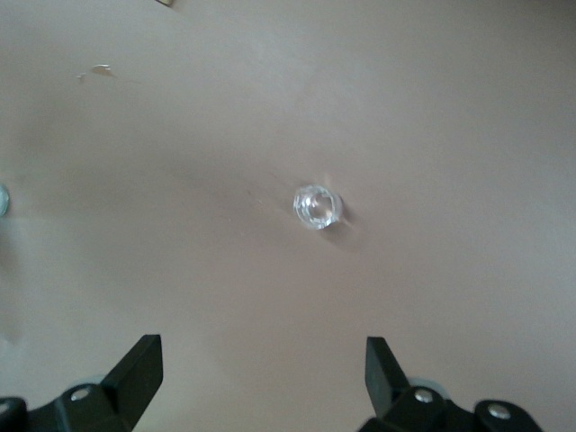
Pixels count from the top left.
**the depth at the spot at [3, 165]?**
25.1 in

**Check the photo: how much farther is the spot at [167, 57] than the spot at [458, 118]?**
4.7 in

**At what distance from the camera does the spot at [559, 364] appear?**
14.6 in

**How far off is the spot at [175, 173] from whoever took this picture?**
20.3 in

